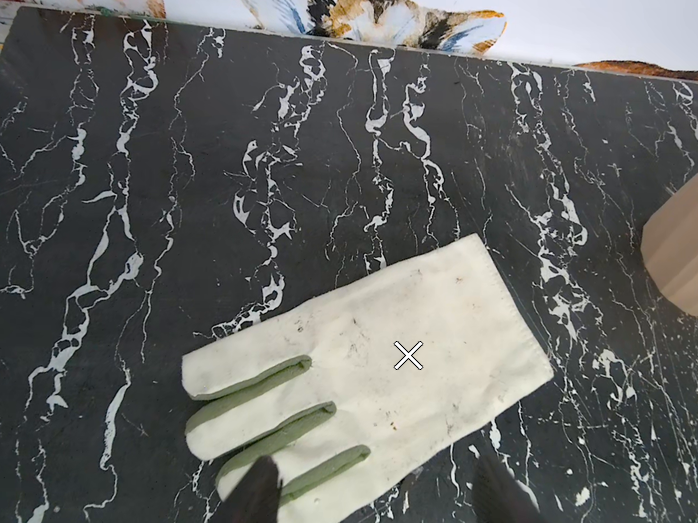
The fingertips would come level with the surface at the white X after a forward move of 0.163 m.
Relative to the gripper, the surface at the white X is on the right.
